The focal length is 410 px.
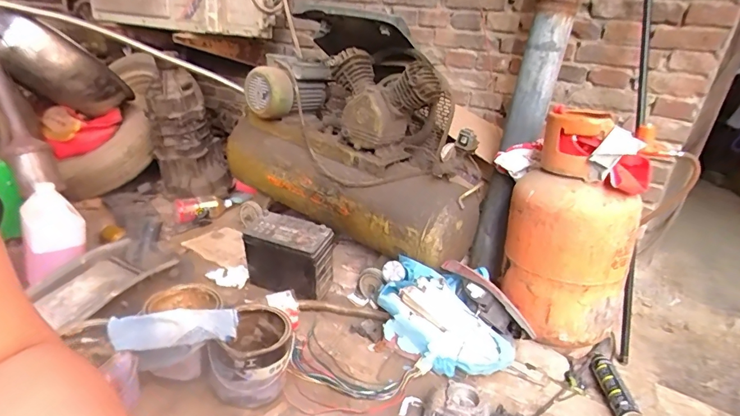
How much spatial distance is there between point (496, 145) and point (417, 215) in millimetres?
540

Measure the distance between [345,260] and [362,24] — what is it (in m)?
0.774

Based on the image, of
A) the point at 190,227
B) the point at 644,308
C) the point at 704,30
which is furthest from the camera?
the point at 190,227

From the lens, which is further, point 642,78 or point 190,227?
point 190,227

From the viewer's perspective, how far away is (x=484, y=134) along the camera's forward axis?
5.026 ft

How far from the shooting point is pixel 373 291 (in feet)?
4.197

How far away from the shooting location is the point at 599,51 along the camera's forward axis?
1.226m

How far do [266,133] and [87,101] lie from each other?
27.11 inches

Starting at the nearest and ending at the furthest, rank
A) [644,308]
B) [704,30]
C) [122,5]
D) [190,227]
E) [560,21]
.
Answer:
[704,30] → [560,21] → [644,308] → [190,227] → [122,5]

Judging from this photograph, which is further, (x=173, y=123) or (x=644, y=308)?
(x=173, y=123)

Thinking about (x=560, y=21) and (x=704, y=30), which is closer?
(x=704, y=30)

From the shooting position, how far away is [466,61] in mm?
1520

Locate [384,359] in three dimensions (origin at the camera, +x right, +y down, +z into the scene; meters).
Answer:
(0.036, 0.383, 1.044)

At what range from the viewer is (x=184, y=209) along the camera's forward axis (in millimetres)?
1573

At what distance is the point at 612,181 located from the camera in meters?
0.915

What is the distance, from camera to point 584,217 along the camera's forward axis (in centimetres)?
95.8

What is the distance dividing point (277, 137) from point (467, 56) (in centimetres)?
74.4

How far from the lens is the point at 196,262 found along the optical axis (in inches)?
52.13

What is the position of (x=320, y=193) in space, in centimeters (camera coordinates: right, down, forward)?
(-16.1, -4.6, 134.0)

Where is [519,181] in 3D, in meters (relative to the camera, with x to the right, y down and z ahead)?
(0.421, -0.075, 1.170)

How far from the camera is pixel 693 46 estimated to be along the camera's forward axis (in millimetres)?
999

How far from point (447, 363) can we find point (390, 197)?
0.487m

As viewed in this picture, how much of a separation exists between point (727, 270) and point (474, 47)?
1183 millimetres
